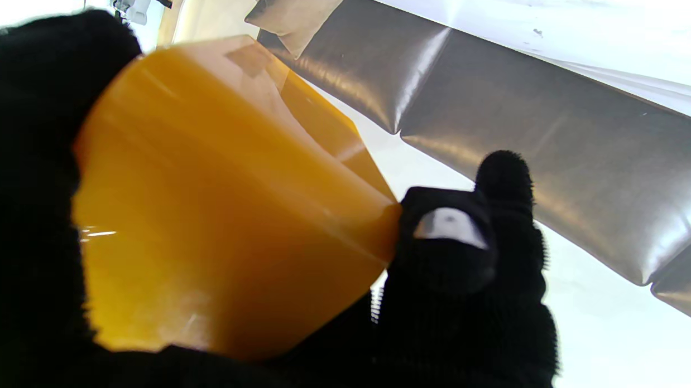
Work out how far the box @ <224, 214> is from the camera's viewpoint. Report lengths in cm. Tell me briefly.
The box @ <224, 214> appears at a camera distance of 8.8 centimetres.
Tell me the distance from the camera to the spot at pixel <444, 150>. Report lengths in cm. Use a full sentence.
The spot at pixel <444, 150> appears at a camera distance of 48.2 centimetres.
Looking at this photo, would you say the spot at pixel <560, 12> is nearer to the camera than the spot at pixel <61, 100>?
no
